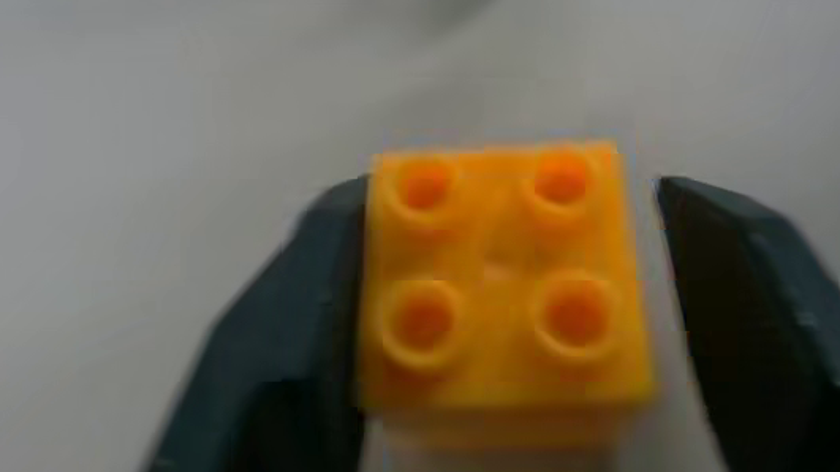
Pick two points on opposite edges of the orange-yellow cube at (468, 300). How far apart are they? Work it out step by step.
Actual size ≈ 3.5 cm
Opposite edges: (360, 306), (638, 293)
Size in the image = sqrt((638 - 360)^2 + (306 - 293)^2) = 278 px
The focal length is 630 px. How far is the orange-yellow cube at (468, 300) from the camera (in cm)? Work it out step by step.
Distance = focal length * actual size / size in the image = 630 * 3.5 / 278 = 7.9 cm
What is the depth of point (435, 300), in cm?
7.7
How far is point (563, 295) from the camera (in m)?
0.077
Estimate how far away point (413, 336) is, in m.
0.078
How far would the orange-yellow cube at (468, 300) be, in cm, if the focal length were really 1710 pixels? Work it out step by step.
Distance = focal length * actual size / size in the image = 1710 * 3.5 / 278 = 21.5 cm
